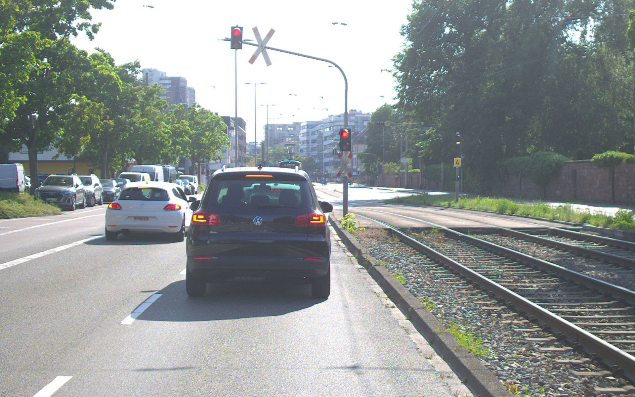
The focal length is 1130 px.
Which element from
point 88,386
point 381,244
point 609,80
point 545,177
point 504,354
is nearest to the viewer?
point 88,386

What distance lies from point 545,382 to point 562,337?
2415mm

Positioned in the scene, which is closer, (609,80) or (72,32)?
(72,32)

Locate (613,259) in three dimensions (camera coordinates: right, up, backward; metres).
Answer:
(5.49, -1.19, -20.85)

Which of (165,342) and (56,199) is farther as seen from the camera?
(56,199)

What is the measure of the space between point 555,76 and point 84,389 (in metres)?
68.8

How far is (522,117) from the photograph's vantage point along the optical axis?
7470 centimetres

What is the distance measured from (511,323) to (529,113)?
6255 centimetres

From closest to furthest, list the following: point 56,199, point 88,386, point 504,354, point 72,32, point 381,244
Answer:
point 88,386, point 504,354, point 381,244, point 56,199, point 72,32

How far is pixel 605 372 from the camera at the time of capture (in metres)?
9.16

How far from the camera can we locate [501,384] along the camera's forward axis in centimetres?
801

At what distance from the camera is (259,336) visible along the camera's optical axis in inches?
421

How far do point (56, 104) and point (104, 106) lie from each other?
519 inches

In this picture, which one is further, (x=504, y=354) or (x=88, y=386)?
(x=504, y=354)

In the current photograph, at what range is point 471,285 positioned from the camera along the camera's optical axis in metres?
16.2

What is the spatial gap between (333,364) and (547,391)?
185 cm

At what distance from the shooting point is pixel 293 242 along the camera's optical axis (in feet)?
44.2

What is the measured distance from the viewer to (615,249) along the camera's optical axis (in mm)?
24762

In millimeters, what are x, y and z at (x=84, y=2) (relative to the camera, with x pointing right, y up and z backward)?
(-11631, 9579, -56962)

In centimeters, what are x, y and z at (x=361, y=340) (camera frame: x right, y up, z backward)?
(43, -136, -1060)

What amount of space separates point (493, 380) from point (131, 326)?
176 inches

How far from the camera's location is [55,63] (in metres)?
49.7

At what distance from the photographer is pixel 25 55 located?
157ft
